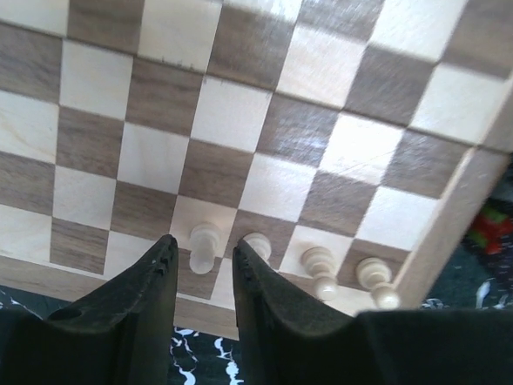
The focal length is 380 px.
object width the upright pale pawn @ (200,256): 1.4 centimetres
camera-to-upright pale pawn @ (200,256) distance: 18.6 centimetres
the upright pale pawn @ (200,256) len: 2.6 centimetres
